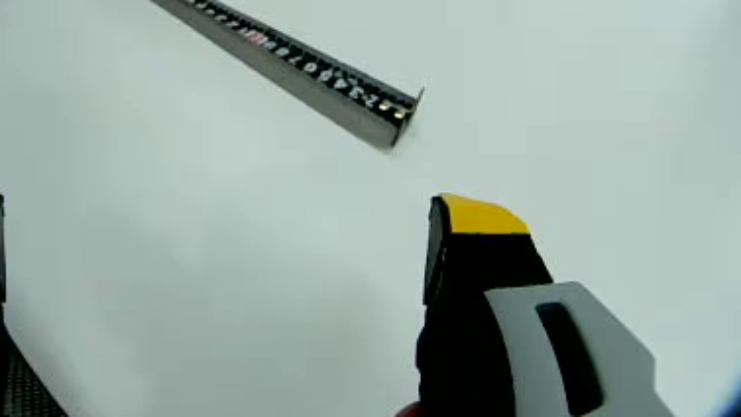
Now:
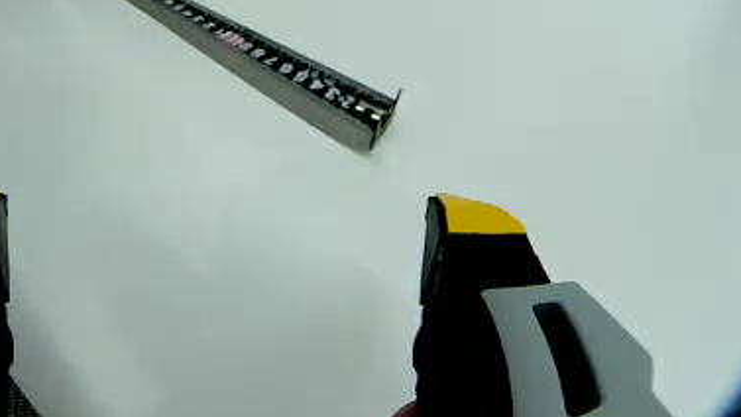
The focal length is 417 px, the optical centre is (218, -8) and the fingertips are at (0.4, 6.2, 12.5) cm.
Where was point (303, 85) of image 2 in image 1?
[328, 84]
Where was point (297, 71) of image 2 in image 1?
[321, 70]
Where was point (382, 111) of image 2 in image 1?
[405, 110]
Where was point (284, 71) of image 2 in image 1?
[308, 70]
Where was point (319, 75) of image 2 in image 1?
[343, 75]
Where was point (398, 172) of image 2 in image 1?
[415, 170]
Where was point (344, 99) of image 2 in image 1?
[368, 98]
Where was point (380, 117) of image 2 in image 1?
[403, 115]
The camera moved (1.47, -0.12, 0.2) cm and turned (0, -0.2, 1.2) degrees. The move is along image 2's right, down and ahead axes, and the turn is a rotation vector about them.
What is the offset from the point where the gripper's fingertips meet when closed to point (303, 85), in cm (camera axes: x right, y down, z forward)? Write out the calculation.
In image 1: (328, 84)
Lens distortion: small
Corrected for the turn = (328, 84) rotated by (0, 0.2, -1.2) degrees = (331, 82)
Shift in x = 331 - 303 = 28 px
Pixels from centre = 331 - 218 = 113 px
Depth = (focal length * move right - pixels from centre * move ahead) / shift = (417 * 1.47 - 113 * 0.2) / 28 = (612.99 - 22.6) / 28 = 590.39 / 28 = 21.1 cm
Right of the camera: about 4.5 cm
Down from the camera: about 4.9 cm
Offset = (right, down, depth) - fingertips = (4.5, 4.9, 21.1) - (0.4, 6.2, 12.5) = (4.1, -1.3, 8.6) cm
Between the fingers? no
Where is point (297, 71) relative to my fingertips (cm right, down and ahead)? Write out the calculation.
In image 1: (321, 70)
Lens distortion: small
Corrected for the turn = (321, 70) rotated by (0, 0.2, -1.2) degrees = (324, 68)
Shift in x = 324 - 297 = 27 px
Pixels from centre = 324 - 218 = 106 px
Depth = (focal length * move right - pixels from centre * move ahead) / shift = (417 * 1.47 - 106 * 0.2) / 27 = (612.99 - 21.2) / 27 = 591.79 / 27 = 21.9 cm
Right of the camera: about 4.3 cm
Down from the camera: about 4.3 cm
Offset = (right, down, depth) - fingertips = (4.3, 4.3, 21.9) - (0.4, 6.2, 12.5) = (3.9, -1.9, 9.4) cm
Between the fingers? no
